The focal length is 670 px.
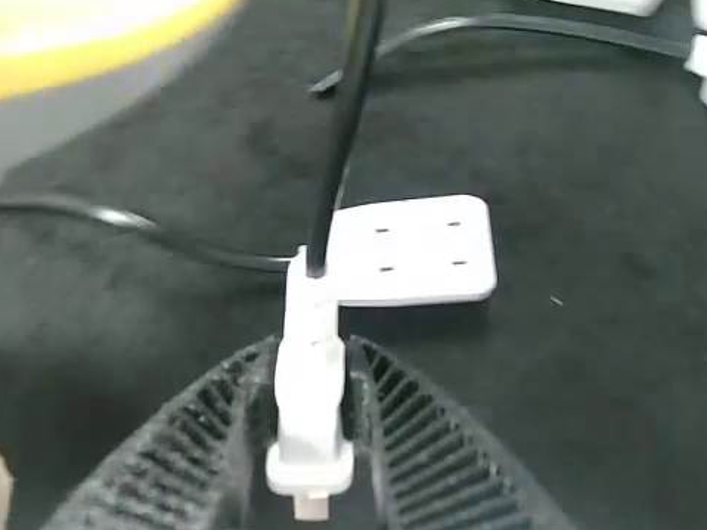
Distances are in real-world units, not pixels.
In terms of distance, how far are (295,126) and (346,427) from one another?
129 mm

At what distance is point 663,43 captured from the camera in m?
0.23

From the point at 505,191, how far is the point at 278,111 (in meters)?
0.08

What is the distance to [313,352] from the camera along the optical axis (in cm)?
12.3

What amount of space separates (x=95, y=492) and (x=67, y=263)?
5.94 inches

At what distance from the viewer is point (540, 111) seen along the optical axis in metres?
0.23

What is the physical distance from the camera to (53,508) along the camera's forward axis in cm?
20.3

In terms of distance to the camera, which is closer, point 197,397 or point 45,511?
point 197,397

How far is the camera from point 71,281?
0.22 m

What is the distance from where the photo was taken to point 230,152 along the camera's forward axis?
22.7cm

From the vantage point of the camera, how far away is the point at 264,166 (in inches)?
8.86

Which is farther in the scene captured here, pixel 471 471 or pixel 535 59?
pixel 535 59

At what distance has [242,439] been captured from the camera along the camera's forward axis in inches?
3.93

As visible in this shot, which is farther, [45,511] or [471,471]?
[45,511]

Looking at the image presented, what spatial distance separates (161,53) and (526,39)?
15.1cm

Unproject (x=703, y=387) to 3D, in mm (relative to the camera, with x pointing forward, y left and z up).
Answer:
(207, -106, -37)

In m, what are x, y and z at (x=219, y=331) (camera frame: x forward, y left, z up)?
(0.215, 0.043, -0.021)
